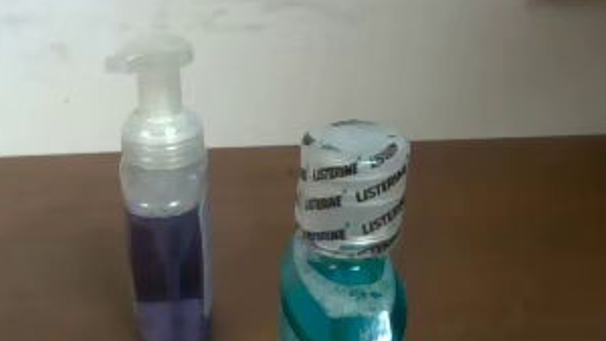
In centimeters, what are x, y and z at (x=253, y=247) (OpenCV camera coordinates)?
(-3.6, 5.6, 47.0)

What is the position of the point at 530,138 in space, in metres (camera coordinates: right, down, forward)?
(0.225, -0.031, 0.684)

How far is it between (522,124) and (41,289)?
1.620 ft

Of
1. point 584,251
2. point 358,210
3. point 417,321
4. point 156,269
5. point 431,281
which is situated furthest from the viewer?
point 584,251

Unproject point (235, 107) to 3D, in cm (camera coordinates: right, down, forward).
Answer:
(-6.5, -5.8, 62.3)

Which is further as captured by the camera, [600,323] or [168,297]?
[600,323]

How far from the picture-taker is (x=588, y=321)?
0.41 m

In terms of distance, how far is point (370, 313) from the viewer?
0.610ft

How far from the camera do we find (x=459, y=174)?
0.60m

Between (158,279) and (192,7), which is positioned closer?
(158,279)

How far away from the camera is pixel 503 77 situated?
66.1 centimetres

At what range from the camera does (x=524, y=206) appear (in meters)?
0.55

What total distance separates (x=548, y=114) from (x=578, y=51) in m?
0.07

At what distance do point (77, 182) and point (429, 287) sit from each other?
1.010ft

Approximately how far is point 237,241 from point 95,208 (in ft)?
0.41

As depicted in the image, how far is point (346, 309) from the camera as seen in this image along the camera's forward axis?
18.6cm

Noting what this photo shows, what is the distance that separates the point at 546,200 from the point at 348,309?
1.370ft

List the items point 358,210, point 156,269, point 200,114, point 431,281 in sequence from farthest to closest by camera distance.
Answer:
point 200,114
point 431,281
point 156,269
point 358,210

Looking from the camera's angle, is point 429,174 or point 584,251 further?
point 429,174

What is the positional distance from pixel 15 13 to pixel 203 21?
0.16 m

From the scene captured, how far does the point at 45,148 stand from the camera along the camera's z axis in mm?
604

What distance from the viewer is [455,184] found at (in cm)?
57.6

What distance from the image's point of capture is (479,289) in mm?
435
